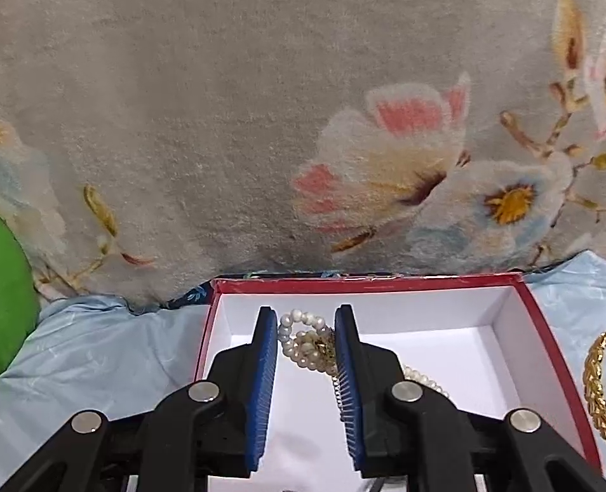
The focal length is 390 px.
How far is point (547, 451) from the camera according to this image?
0.05 metres

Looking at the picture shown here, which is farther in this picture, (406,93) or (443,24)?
(406,93)

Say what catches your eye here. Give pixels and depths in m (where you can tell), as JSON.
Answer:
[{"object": "bangle", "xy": [603, 386]}, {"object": "white pearl necklace", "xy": [304, 343]}, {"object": "open red box", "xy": [551, 343], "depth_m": 0.318}, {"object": "grey floral blanket", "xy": [304, 56], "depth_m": 0.297}]

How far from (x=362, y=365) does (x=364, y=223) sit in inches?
14.00

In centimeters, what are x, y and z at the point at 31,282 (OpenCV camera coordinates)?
(-38.9, 6.0, 46.4)

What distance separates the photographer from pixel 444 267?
501 millimetres

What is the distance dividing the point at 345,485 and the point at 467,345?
217 millimetres

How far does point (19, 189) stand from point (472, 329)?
0.57 m

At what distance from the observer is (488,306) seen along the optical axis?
16.32 inches

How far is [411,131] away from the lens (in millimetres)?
351

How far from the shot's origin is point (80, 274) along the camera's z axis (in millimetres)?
468

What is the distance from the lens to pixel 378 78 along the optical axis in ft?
1.02

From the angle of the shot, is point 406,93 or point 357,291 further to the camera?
point 357,291

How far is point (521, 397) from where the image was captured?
13.98 inches

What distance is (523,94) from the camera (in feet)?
1.08

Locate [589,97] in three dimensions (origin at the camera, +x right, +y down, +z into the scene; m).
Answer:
(0.316, -0.156, 0.322)

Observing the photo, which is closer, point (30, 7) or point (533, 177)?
point (30, 7)

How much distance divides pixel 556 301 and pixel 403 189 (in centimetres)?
28.3
